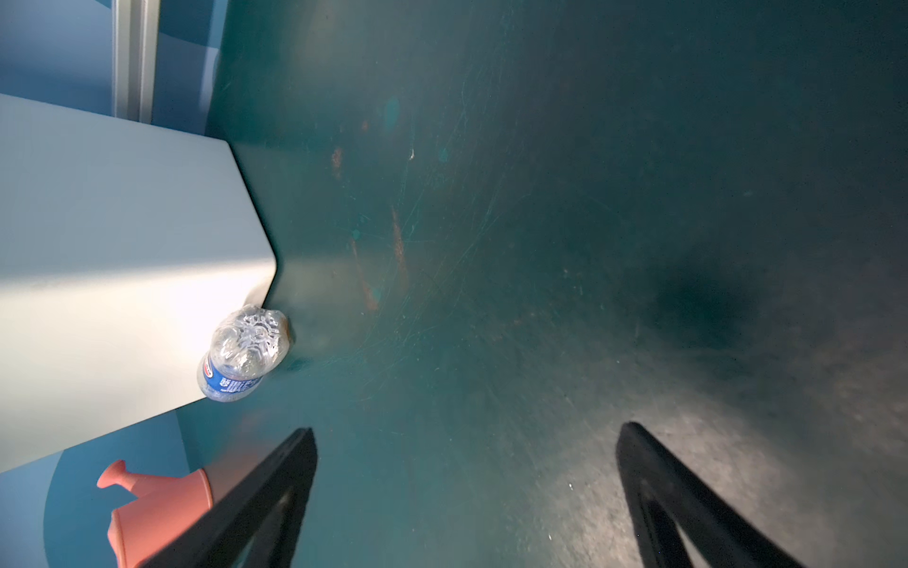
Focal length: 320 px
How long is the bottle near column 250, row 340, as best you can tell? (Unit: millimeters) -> around 114 mm
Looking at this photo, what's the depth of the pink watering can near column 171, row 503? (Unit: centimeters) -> It's 54.0 cm away.
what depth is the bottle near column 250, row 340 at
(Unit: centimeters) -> 28.5 cm.
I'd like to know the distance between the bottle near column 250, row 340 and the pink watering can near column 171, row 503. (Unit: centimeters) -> The distance is about 50.4 cm.
